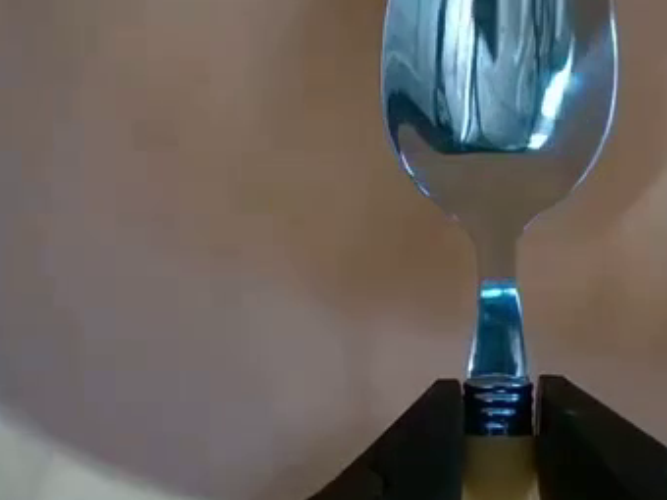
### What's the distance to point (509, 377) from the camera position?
I'd estimate 9.3cm.

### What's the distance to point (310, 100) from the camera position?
I'd estimate 14.9cm.

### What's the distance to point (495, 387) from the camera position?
I'd estimate 9.2cm.

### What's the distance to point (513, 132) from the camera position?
I'd estimate 11.2cm.

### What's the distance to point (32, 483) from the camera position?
I'd estimate 23.6cm.

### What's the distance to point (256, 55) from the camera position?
I'd estimate 14.1cm.

